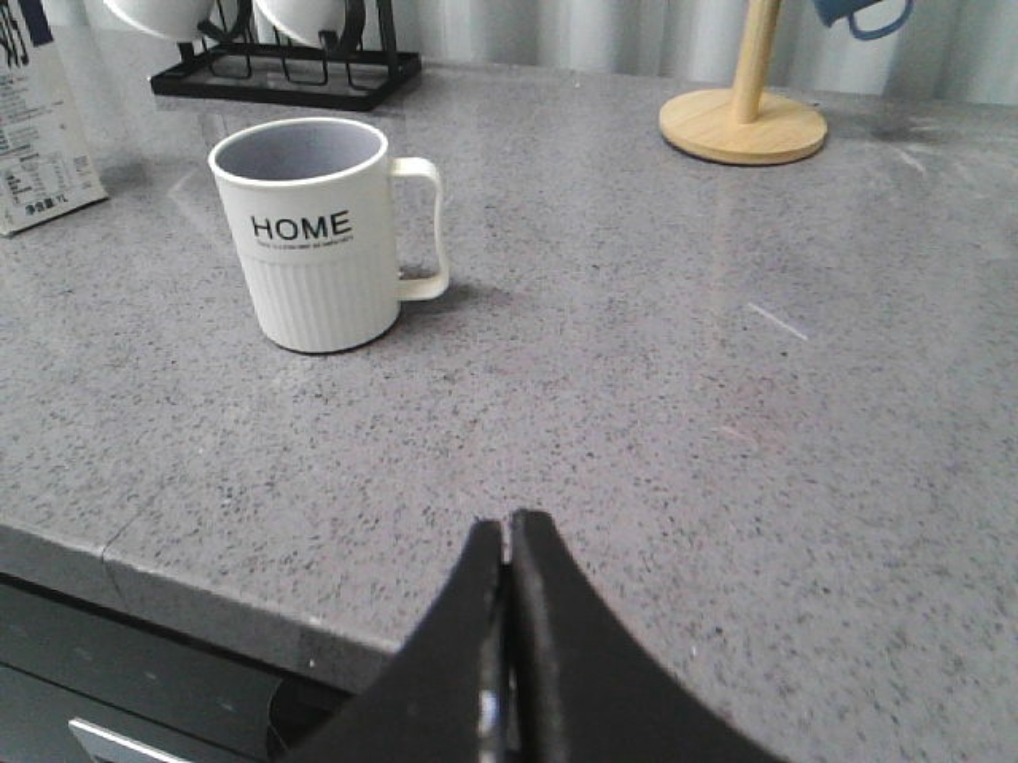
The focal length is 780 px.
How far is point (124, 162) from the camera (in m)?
0.606
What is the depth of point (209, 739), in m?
0.440
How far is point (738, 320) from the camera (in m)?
0.418
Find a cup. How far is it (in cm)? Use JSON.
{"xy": [306, 183], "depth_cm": 34.0}
